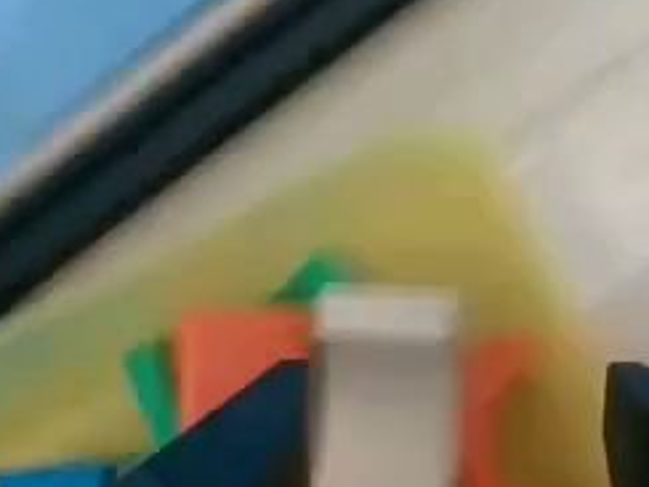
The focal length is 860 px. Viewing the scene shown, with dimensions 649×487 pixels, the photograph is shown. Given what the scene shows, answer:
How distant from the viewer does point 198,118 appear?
252 millimetres

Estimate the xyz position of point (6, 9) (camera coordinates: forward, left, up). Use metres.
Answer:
(1.218, 0.441, 0.325)

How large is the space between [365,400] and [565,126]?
105 mm

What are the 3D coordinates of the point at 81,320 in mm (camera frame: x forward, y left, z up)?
(225, 63, -20)

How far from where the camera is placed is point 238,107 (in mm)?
250

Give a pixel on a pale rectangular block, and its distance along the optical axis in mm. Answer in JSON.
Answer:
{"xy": [384, 435], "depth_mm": 180}

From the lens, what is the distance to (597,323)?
0.23m

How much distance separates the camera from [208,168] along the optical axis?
0.26 metres

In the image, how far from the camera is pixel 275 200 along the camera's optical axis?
0.806 ft

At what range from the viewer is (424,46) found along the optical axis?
0.25 metres

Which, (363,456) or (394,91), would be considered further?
(394,91)

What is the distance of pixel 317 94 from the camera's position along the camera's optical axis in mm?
254

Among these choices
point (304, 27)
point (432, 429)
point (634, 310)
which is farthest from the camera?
point (304, 27)

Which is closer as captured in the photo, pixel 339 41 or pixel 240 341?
pixel 240 341

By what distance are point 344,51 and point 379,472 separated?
12.9cm

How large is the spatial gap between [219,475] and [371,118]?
186 millimetres

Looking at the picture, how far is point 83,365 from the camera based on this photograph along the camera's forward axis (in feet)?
0.80

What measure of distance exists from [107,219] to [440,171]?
9.9cm
